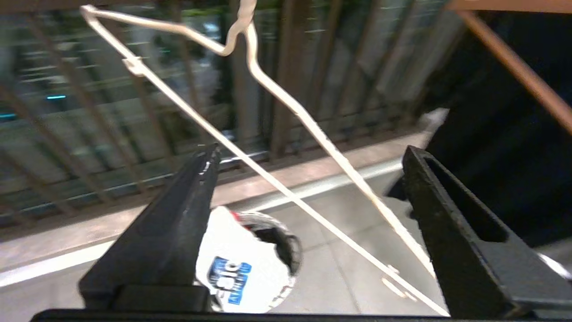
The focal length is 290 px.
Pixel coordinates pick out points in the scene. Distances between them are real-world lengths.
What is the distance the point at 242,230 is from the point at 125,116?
1.718 feet

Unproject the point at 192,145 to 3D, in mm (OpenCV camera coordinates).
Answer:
(-325, -65, 1022)

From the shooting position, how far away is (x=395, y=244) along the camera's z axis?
4.844 ft

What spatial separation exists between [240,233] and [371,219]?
79.5 centimetres

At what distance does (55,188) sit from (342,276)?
3.900 feet

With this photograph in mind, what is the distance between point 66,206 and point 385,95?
4.125 ft

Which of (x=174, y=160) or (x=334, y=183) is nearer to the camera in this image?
(x=174, y=160)

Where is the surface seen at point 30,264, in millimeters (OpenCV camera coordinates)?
(-917, 362, 1044)

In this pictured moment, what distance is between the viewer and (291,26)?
0.740 m

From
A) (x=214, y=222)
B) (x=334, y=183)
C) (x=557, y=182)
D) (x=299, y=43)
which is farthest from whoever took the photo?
(x=334, y=183)

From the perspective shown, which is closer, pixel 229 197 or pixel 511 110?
pixel 511 110

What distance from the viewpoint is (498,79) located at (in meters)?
0.578

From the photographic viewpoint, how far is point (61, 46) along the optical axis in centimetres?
59.1

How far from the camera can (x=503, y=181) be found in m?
0.640

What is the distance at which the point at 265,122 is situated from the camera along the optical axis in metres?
1.066

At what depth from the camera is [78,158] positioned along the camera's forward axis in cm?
86.8

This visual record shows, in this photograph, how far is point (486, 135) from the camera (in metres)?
0.641

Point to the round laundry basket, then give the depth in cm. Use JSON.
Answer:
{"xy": [292, 250], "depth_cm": 104.8}
